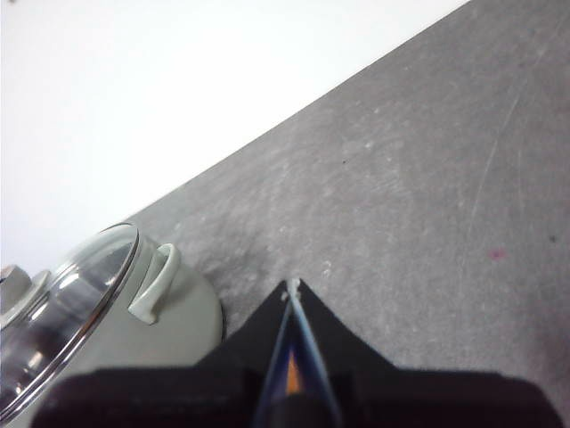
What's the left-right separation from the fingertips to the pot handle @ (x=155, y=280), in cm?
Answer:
11.0cm left to line up with the pot handle @ (x=155, y=280).
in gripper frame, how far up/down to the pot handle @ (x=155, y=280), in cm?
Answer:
In the gripper's own frame, the vertical correction needed to align with the pot handle @ (x=155, y=280) is 9.6cm down.
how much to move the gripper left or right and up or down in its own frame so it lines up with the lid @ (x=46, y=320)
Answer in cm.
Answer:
To center the lid @ (x=46, y=320) on the tool axis, the gripper moves 24.8cm left and 17.7cm down.
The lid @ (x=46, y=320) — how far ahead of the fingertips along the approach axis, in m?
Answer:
0.226m forward.
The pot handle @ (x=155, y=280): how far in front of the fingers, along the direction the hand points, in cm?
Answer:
16.8cm in the pointing direction.
